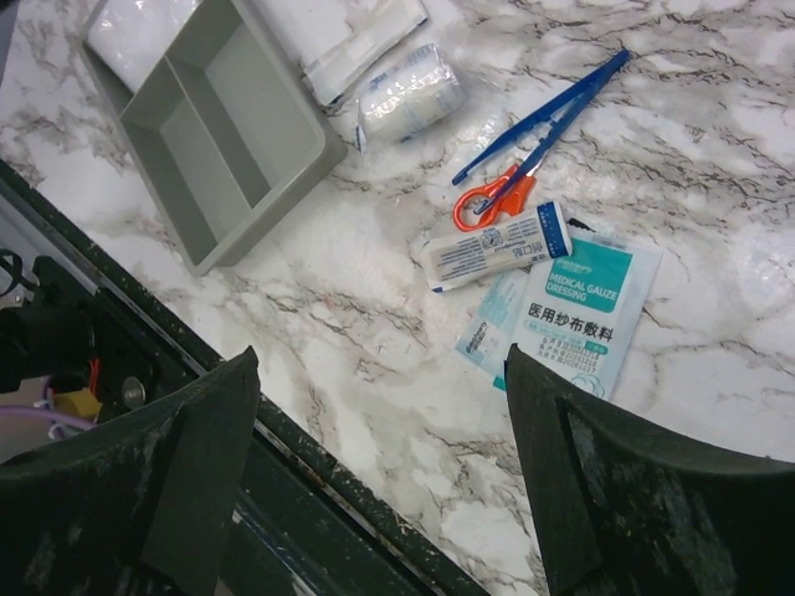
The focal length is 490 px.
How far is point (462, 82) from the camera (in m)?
0.283
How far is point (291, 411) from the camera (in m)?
0.353
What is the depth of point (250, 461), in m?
0.373
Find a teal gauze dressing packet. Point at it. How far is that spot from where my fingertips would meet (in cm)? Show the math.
Where the fingertips would meet: at (380, 365), depth ≈ 14.9 cm
Teal gauze dressing packet: at (573, 319), depth ≈ 25.5 cm
Ahead = object depth − fingertip depth = 25.5 − 14.9 = 10.6 cm
Right of the fingertips ≈ 9.6 cm
Down from the fingertips ≈ -1.0 cm
Distance = √(ahead² + right² + down²) = √(10.6² + 9.6² + (-1.0)²) = 14.3 cm
